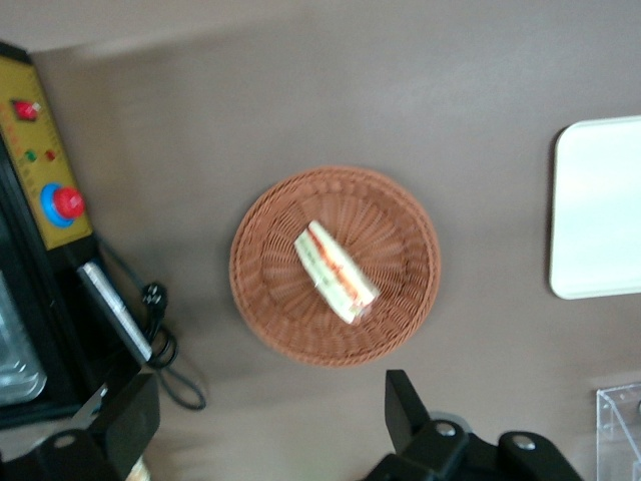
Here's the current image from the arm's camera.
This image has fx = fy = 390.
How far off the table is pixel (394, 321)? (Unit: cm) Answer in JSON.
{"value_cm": 3.5}
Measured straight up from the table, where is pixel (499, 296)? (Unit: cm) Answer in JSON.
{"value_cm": 0.0}
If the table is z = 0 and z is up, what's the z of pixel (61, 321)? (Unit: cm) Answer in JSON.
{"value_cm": 15.0}
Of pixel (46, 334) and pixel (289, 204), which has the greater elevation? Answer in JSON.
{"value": "pixel (46, 334)"}
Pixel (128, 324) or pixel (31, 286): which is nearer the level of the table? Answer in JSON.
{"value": "pixel (128, 324)"}
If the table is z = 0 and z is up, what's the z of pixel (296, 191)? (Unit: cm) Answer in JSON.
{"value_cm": 2.7}
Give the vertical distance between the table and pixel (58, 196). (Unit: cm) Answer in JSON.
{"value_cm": 8.2}
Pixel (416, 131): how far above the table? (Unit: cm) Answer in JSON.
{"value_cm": 0.0}
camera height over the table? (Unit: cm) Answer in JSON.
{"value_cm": 57.1}
